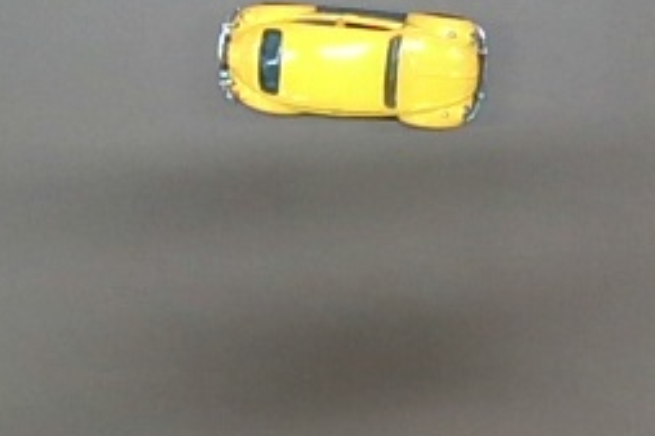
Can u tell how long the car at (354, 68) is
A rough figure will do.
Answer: 11 cm.
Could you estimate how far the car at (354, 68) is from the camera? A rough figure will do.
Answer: 40 cm.
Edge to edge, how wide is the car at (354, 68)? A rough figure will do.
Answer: 4 cm.
